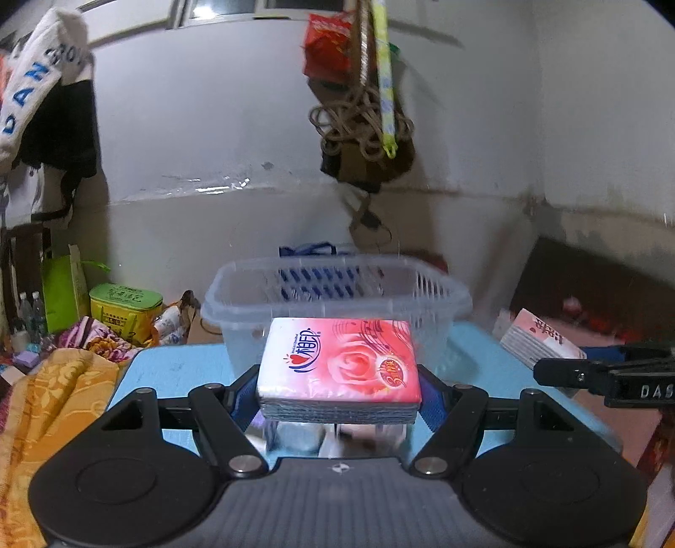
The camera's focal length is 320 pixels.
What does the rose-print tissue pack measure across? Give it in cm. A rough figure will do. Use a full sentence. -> In reality, the rose-print tissue pack is 7 cm wide.
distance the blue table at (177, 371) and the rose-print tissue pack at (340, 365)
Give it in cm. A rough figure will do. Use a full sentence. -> Taking depth into account, the blue table and the rose-print tissue pack are 34 cm apart.
